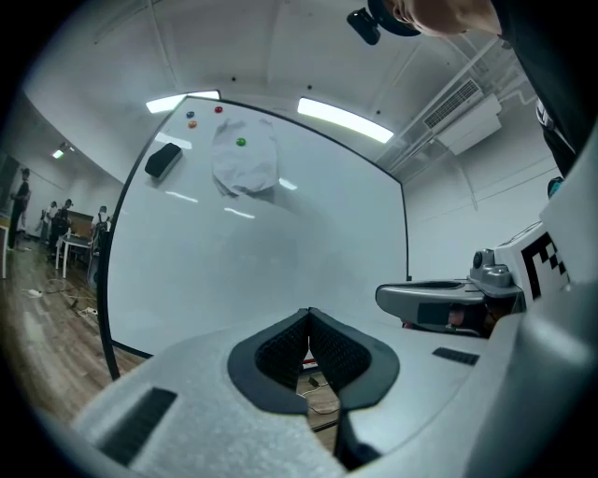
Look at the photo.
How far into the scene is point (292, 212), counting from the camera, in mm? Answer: I'd estimate 438 mm.
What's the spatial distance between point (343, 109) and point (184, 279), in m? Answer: 2.025 m or so.
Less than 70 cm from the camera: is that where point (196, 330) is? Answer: Yes
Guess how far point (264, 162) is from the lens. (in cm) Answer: Maybe 38.6 cm.
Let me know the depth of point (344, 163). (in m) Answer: Around 0.572 m.
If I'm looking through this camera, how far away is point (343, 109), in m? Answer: About 1.262 m from the camera.
